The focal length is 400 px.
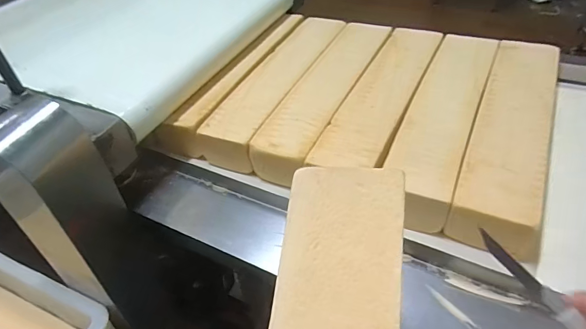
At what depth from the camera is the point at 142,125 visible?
49.1 cm

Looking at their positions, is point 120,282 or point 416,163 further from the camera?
point 120,282

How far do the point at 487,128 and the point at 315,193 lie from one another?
29.1 cm

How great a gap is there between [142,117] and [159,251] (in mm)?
237

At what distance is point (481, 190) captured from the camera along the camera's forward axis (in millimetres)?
414

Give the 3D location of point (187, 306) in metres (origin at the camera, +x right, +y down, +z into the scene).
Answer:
(-0.168, 0.226, 0.628)

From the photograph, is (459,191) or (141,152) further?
(141,152)

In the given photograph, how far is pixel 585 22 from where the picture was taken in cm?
221.5

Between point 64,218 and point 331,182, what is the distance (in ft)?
0.977

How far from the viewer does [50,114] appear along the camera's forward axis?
1.300 feet

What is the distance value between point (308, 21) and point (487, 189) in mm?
445

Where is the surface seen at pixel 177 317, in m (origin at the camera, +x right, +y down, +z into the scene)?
(-0.186, 0.247, 0.633)

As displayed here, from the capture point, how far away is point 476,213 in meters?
0.398

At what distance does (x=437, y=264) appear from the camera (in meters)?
0.406

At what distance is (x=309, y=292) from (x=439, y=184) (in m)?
0.225

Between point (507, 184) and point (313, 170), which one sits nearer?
point (313, 170)

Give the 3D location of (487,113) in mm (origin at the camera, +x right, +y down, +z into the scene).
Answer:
(232, -60, 500)

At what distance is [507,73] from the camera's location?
0.559m

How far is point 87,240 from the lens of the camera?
17.30 inches

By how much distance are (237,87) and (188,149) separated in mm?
116

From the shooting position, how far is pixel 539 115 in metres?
0.485

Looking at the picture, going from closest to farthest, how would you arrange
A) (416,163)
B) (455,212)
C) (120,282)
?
(455,212)
(416,163)
(120,282)

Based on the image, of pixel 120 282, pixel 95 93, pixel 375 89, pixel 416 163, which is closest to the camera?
pixel 416 163
